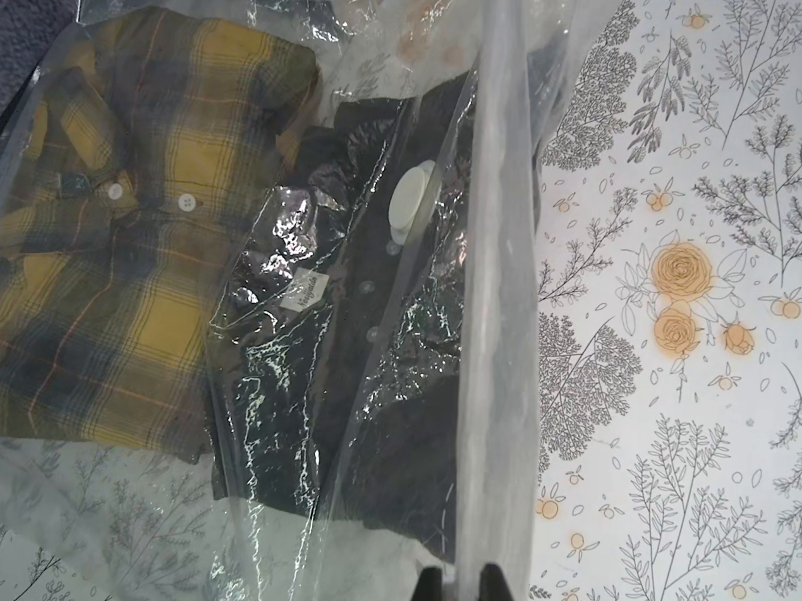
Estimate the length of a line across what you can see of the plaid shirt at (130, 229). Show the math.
Real span ≈ 31.0 cm
Endpoints: (66, 439), (195, 19)
Span in the image = √((195 − 66)² + (439 − 19)²) = 439 px
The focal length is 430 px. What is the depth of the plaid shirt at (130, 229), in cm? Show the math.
Distance = focal length × real span ÷ span in the image = 430 × 31.0 ÷ 439 = 30.4 cm
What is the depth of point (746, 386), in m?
0.28
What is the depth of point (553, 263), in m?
0.31
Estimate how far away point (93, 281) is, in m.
0.31
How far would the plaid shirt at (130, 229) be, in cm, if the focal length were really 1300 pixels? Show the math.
Distance = focal length × real span ÷ span in the image = 1300 × 31.0 ÷ 439 = 91.8 cm
